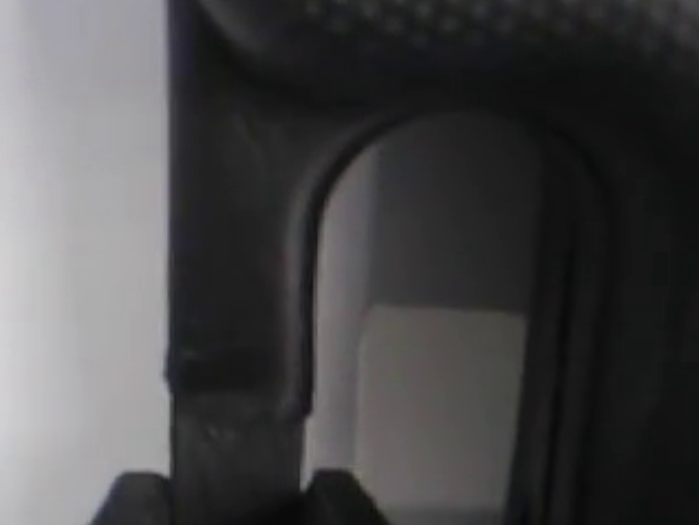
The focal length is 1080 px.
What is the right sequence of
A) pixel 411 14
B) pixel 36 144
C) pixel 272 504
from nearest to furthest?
pixel 411 14
pixel 272 504
pixel 36 144

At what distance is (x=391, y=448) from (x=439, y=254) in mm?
26

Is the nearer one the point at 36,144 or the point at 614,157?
the point at 614,157

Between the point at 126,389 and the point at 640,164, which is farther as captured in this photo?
the point at 126,389

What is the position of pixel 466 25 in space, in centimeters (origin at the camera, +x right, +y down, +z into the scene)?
(0.9, -1.9, 8.8)

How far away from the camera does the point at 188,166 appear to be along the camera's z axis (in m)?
0.10

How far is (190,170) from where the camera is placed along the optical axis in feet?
0.34

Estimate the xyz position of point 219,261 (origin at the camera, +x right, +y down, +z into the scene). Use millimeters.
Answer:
(-13, 0, 105)

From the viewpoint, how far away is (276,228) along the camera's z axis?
0.10 metres

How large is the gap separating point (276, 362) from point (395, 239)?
0.04 m

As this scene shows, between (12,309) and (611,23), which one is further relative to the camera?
(12,309)

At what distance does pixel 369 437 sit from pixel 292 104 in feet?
0.19

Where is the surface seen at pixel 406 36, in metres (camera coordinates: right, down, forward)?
(0.004, -0.018, 0.088)

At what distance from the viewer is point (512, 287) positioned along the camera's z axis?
13.8cm

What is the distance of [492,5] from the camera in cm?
8.7

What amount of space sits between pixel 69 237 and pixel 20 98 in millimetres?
18

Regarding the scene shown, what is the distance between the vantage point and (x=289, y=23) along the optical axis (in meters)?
0.09

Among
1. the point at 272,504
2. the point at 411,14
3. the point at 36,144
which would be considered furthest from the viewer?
the point at 36,144

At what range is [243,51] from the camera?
93mm

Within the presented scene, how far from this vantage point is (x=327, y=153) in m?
0.10

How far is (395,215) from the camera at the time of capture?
0.14 m

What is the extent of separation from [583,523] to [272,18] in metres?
0.06
